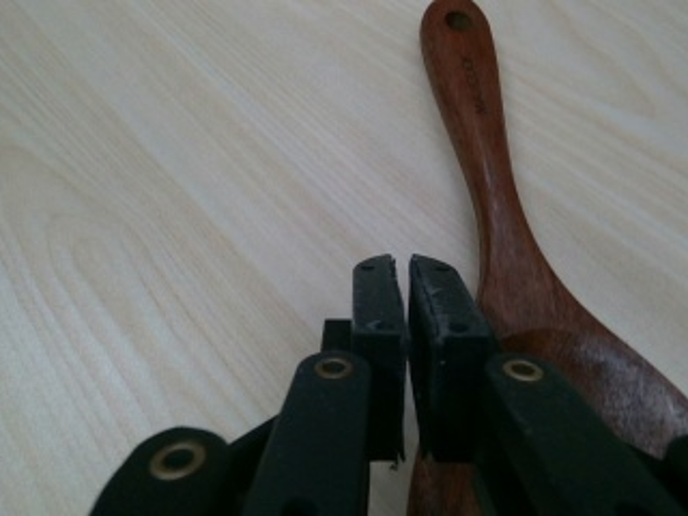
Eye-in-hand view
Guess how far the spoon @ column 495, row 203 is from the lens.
The distance between the lens and the spoon @ column 495, row 203 is 0.135 m.

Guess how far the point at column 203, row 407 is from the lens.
The distance between the lens and the point at column 203, row 407 is 0.128 m.

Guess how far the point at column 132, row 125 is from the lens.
The distance between the lens and the point at column 132, row 125 is 0.166 m.

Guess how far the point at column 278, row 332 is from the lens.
The distance between the lens and the point at column 278, row 332 is 0.135 m.

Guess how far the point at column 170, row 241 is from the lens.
The distance between the lens and the point at column 170, row 241 is 0.148 m.

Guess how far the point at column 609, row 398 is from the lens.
The distance between the lens and the point at column 609, row 398 is 0.090 m.

